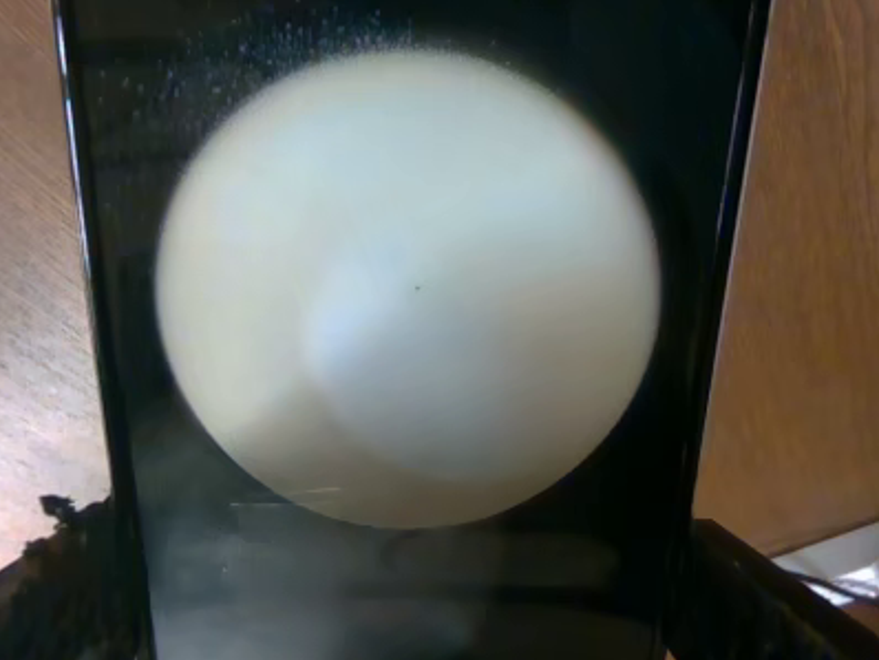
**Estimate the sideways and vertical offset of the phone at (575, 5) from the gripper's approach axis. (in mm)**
17mm to the right, 67mm up

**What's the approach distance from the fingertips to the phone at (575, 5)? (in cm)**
0.6cm

